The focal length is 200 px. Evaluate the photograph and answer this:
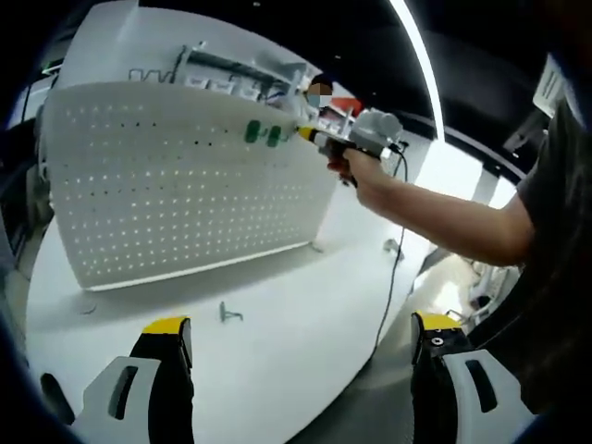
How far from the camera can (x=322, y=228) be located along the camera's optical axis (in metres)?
0.849

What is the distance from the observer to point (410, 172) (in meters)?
4.700

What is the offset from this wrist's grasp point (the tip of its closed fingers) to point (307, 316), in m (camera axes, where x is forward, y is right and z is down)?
(0.275, 0.022, 0.148)

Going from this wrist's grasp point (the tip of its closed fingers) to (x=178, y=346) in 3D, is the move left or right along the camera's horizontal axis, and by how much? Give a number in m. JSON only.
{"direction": "left", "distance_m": 0.054}

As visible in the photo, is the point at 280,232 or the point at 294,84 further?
the point at 294,84

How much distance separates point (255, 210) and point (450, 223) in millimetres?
384

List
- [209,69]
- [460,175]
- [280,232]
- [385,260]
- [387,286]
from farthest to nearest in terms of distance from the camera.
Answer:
[460,175], [209,69], [385,260], [387,286], [280,232]

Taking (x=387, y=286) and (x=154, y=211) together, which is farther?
(x=387, y=286)

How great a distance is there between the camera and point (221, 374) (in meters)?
0.227

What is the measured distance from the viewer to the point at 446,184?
409.6cm

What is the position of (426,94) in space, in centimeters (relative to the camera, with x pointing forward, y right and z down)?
(258.7, 251.1, -257.9)

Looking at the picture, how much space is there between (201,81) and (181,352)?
2.249m

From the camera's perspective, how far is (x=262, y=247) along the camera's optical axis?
1.729 feet

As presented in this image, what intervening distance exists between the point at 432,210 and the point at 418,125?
19.738ft

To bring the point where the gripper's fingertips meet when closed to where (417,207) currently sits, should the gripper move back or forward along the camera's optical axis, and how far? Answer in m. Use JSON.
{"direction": "forward", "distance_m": 0.107}

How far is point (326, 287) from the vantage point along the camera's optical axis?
1.671 feet

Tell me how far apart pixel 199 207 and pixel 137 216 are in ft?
0.405

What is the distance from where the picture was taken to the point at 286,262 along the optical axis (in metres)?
0.553

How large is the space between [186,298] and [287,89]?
3.037 metres

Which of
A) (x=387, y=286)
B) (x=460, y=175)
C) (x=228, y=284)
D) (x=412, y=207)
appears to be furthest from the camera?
(x=460, y=175)

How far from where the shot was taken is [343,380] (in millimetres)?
273

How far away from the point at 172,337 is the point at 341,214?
108.1 centimetres

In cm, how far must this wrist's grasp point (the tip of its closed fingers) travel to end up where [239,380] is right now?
23.6

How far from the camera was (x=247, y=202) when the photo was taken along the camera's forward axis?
41.2 centimetres

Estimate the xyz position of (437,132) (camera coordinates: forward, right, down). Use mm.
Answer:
(3604, 3491, -2349)

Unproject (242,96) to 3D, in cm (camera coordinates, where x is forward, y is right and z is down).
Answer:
(186.6, -65.3, -151.1)

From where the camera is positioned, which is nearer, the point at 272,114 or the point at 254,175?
the point at 272,114
